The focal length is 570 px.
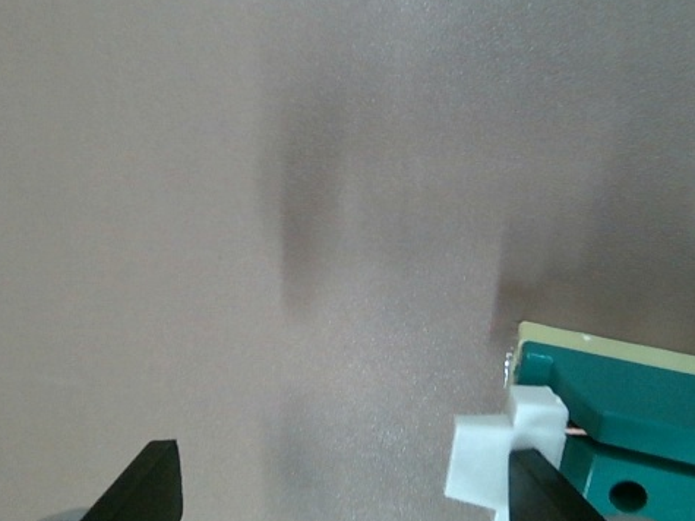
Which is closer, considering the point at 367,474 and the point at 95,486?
the point at 367,474

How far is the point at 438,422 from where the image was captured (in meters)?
0.189

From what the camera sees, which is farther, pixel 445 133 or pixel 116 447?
pixel 116 447

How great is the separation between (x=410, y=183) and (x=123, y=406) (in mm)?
142

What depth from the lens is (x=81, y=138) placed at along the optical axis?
202mm

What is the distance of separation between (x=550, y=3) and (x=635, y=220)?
0.215ft

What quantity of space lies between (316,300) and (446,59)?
3.43 inches

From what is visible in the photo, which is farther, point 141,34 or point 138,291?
point 138,291

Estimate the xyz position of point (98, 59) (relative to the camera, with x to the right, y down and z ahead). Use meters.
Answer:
(-0.083, -0.068, 0.193)

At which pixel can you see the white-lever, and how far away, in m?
(502, 451), 0.141 m

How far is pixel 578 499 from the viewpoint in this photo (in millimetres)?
115

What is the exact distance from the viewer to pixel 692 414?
129mm

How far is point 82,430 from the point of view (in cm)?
23.4

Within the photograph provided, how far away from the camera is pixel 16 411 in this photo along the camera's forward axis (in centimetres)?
24.2

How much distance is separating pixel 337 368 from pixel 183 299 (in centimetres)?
6.0

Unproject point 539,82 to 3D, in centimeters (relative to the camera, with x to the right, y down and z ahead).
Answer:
(5.4, -5.0, 15.5)

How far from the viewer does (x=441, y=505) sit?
196mm

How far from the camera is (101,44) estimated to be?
191 millimetres
